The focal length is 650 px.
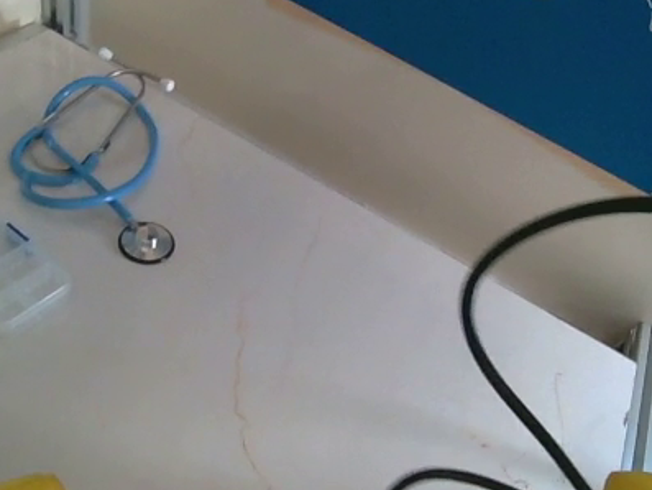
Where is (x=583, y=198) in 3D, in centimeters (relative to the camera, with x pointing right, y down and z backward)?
(24.5, -4.4, -61.6)

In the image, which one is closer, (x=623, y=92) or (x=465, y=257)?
(x=623, y=92)

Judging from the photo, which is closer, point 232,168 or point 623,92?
point 623,92

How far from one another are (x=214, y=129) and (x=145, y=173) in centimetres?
11.7

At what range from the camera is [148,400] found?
446mm

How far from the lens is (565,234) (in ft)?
2.117

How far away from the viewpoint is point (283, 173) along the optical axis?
2.148 feet

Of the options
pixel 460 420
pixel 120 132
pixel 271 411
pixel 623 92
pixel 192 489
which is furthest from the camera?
pixel 120 132

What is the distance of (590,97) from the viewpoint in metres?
0.562

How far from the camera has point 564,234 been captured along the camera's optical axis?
646 millimetres

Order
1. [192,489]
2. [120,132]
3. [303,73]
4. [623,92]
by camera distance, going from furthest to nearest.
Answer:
[303,73] > [120,132] > [623,92] > [192,489]

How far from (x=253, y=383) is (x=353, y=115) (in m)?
0.319

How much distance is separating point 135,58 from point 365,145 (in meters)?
0.299

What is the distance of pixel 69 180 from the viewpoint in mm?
557

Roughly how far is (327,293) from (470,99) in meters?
0.229

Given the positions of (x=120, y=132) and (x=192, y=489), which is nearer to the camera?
(x=192, y=489)

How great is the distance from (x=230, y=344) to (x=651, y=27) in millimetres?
413

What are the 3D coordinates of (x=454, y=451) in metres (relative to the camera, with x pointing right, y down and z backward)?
(0.098, 0.158, -0.489)

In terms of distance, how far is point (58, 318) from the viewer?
18.52 inches

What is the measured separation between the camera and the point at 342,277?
0.580 m

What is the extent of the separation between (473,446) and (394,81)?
34.8 centimetres

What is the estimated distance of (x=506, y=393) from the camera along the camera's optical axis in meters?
0.541

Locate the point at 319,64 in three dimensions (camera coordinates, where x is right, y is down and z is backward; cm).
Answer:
(-0.7, -18.2, -66.1)
